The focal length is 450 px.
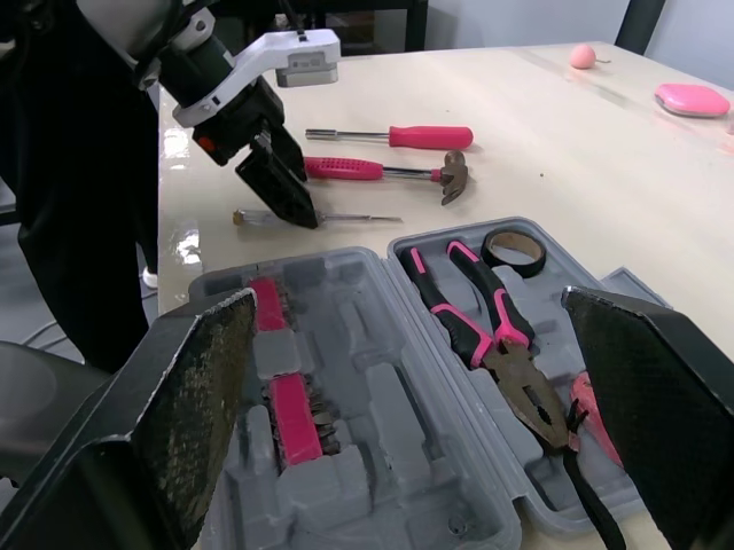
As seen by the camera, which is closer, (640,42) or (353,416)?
(353,416)

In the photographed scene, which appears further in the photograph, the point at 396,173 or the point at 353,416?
the point at 396,173

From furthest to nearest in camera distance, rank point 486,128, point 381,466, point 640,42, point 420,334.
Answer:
point 640,42 > point 486,128 > point 420,334 > point 381,466

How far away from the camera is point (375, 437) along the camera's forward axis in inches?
8.23

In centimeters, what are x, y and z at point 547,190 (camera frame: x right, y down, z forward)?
(16.3, -7.1, 39.9)

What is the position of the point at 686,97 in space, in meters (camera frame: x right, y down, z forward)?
(0.392, -0.209, 0.539)

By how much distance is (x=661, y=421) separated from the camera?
6.8cm

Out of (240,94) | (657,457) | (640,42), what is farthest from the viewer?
(640,42)

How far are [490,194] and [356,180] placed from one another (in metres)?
0.120

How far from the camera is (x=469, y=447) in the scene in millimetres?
202

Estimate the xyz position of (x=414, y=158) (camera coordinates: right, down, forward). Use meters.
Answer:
(0.048, -0.110, 0.441)

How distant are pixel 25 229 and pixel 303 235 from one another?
2.195 ft

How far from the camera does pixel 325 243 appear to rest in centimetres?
33.4

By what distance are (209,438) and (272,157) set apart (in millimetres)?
269

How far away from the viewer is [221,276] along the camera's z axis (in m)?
0.285

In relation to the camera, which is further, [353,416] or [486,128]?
[486,128]

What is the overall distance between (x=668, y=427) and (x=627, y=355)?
0.044ft

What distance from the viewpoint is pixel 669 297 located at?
29.9cm

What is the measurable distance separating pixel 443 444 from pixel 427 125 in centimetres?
38.0

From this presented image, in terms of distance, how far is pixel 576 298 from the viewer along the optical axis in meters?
0.095

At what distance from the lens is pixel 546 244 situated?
31.5 cm

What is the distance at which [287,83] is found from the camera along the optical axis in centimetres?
29.9
